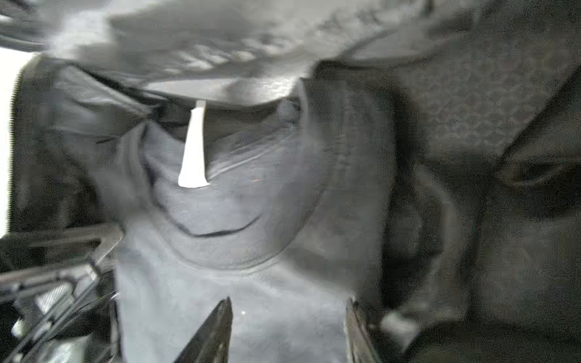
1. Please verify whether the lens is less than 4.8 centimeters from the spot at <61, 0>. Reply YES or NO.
NO
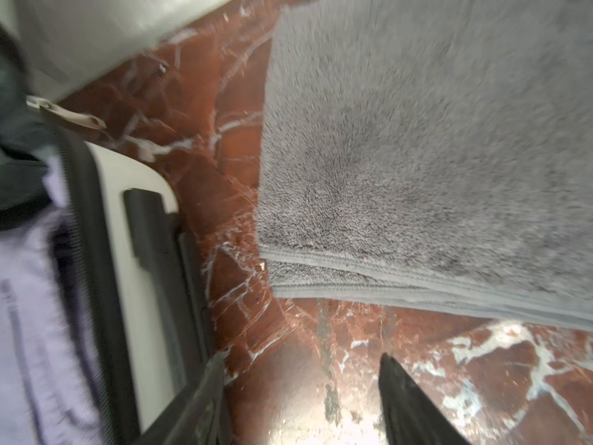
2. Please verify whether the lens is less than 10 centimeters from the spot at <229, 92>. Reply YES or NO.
NO
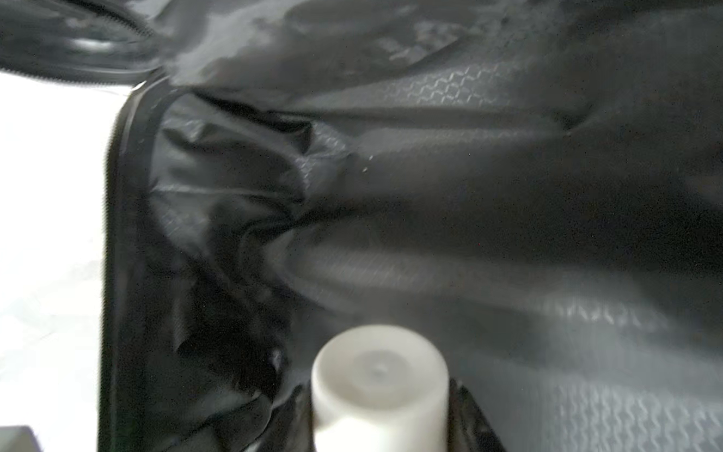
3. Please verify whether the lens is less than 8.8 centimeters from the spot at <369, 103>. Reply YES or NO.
NO
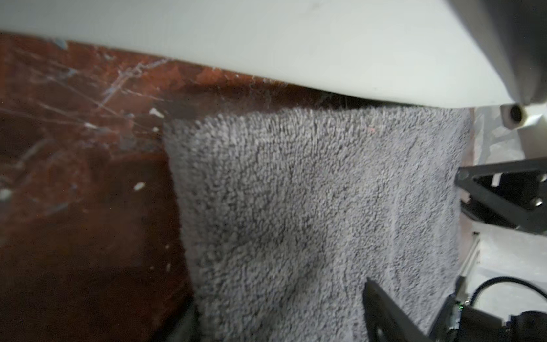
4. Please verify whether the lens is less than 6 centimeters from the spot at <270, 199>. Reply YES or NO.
NO
